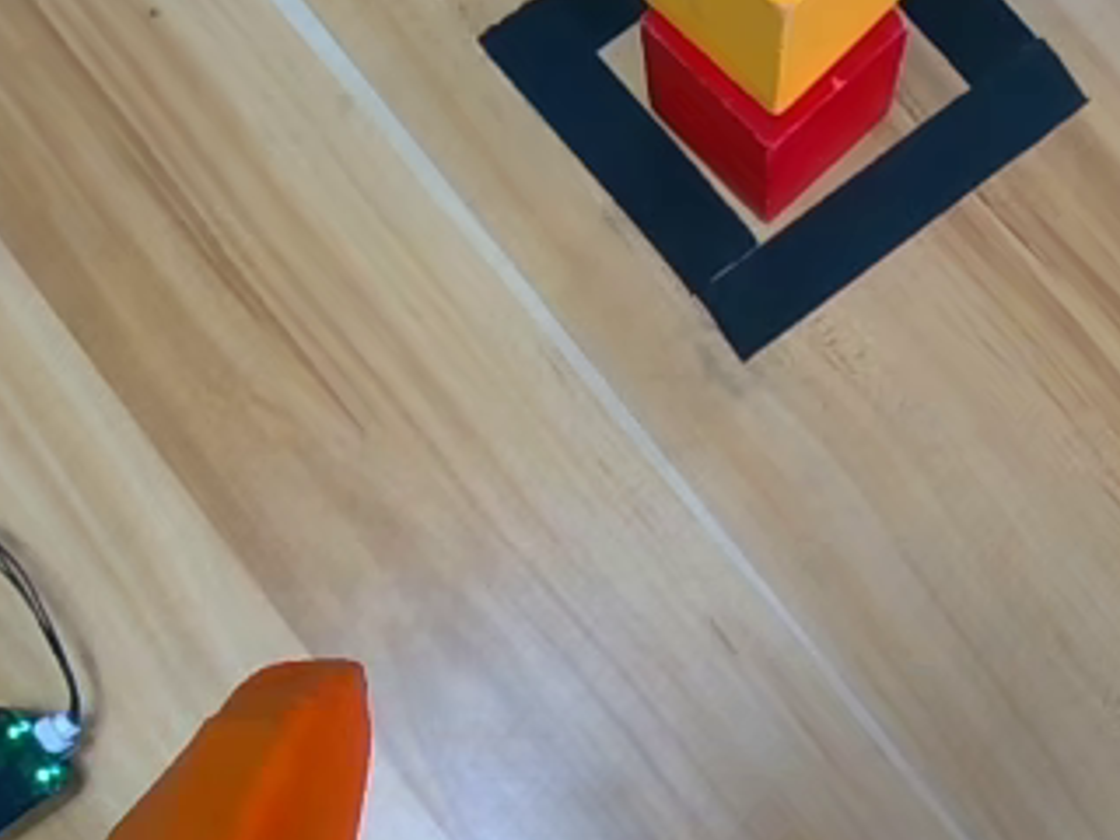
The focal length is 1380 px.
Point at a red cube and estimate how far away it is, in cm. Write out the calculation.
Position in the image: (761, 152)
Opposite edges: (659, 115), (883, 115)
Apparent size = 883 - 659 = 224 px
True size ≈ 5.1 cm
Depth = focal length · true size / apparent size = 1380 · 5.1 / 224 = 31.4 cm
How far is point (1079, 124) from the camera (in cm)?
31.9
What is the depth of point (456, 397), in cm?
31.7
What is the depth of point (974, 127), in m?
0.320
